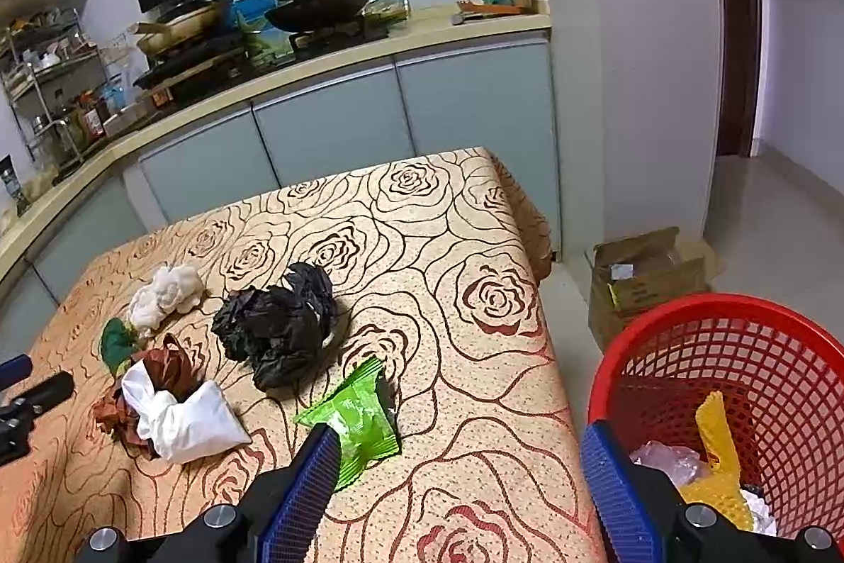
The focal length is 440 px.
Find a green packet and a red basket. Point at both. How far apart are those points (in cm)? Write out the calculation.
Green packet: pixel (352, 411), depth ≈ 22.0 cm
Red basket: pixel (801, 405), depth ≈ 25.3 cm
Difference across the image ≈ 31.6 cm
Depth difference = 25.3 − 22.0 = 3.3 cm
Straight-line distance = √(difference across the image² + depth difference²) = √(31.6² + 3.3²) = 31.8 cm
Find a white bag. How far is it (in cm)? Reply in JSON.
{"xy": [190, 430], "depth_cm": 21.7}
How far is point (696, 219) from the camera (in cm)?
101.4
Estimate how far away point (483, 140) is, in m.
1.06
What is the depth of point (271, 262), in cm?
38.8
